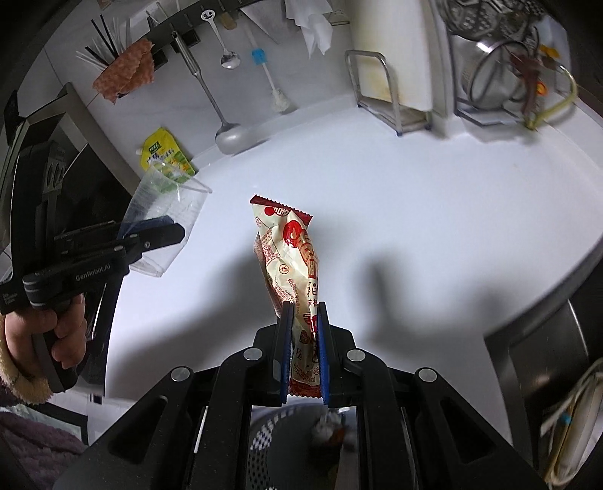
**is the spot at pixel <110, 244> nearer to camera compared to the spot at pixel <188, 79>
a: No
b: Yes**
b: Yes

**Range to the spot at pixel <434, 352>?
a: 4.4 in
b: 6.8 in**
b: 6.8 in

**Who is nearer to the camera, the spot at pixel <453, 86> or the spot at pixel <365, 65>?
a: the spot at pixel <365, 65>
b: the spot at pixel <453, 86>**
b: the spot at pixel <453, 86>

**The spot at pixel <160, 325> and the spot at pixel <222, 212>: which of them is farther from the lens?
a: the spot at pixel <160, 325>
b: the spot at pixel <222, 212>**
b: the spot at pixel <222, 212>

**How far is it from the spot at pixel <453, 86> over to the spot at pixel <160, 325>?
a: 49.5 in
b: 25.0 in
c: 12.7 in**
b: 25.0 in

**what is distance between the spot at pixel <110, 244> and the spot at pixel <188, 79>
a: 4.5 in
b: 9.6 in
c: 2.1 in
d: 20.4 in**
d: 20.4 in

